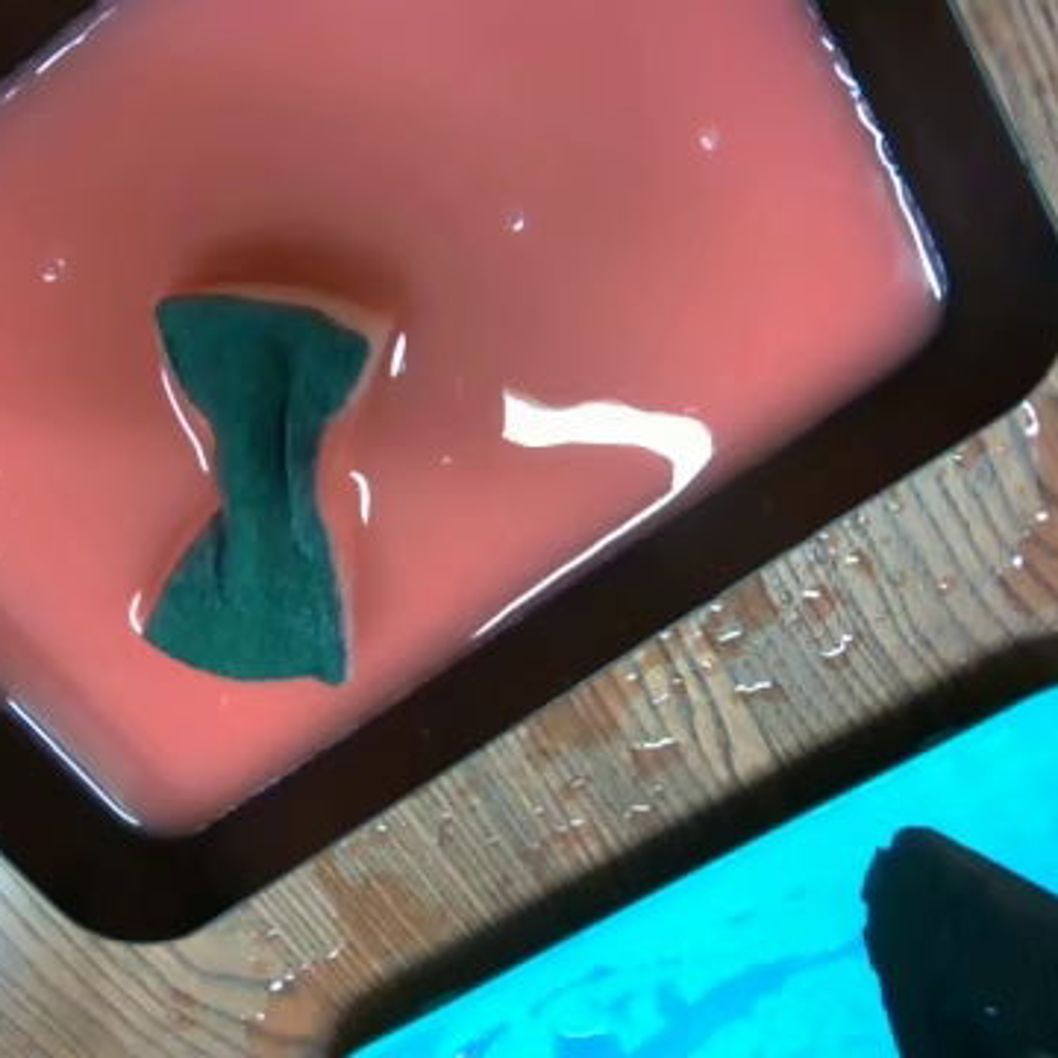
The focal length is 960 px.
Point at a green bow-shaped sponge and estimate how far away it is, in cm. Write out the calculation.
Pixel: (263, 486)
Opposite edges: (250, 680), (264, 302)
Span in pixels = √((264 - 250)² + (680 - 302)²) = 378 px
Physical span ≈ 8.9 cm
Depth = focal length · physical span / span in pixels = 960 · 8.9 / 378 = 22.6 cm
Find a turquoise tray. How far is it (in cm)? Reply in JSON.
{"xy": [1024, 809], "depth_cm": 28.3}
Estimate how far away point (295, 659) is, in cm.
22.7
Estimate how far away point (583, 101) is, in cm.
21.1
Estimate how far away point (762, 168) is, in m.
0.22
